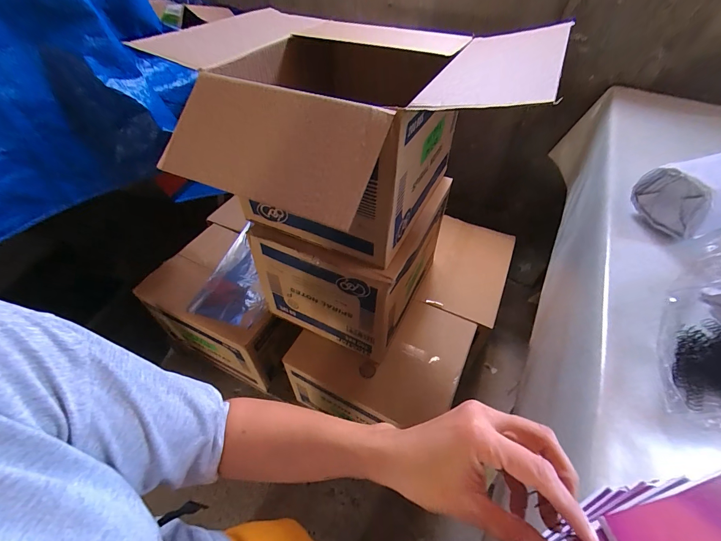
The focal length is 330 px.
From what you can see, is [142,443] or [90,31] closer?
[142,443]

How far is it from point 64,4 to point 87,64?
0.325 feet

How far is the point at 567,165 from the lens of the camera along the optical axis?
1053 mm

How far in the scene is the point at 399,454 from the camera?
0.763ft

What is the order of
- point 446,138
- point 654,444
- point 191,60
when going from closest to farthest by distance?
point 654,444 < point 191,60 < point 446,138

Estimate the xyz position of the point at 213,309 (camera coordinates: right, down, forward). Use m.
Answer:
(-0.414, 0.109, 0.928)

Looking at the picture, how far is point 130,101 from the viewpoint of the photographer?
746 mm

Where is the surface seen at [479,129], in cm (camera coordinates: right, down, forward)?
(42.5, -50.6, 118.4)

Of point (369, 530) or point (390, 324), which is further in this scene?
point (369, 530)

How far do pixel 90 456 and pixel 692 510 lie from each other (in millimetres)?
367

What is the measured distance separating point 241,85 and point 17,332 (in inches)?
16.84

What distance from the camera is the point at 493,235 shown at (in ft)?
3.653

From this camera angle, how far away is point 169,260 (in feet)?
3.254

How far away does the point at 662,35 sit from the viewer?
0.863 meters

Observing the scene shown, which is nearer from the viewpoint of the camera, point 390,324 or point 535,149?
point 390,324

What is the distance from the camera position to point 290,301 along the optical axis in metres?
0.819

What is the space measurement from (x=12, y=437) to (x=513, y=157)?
4.609 ft

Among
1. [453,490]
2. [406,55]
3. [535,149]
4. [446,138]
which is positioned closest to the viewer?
[453,490]

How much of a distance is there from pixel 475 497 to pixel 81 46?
0.982 metres

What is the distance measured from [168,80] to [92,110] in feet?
0.835

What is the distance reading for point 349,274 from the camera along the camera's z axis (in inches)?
25.25

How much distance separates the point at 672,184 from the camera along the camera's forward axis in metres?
0.493

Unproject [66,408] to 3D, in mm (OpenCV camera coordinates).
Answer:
(-172, 80, 194)
